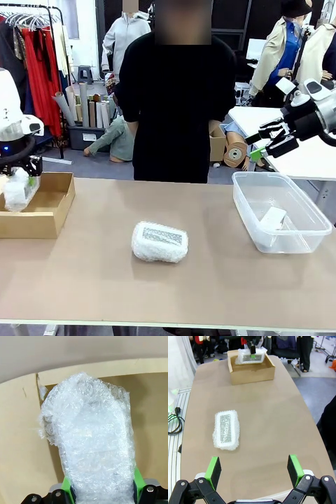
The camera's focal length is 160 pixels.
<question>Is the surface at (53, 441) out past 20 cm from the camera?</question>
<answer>Nope.</answer>
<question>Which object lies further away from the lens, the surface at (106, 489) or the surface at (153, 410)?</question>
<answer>The surface at (153, 410).</answer>
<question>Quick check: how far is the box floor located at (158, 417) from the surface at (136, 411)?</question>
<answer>Approximately 3.6 cm.</answer>
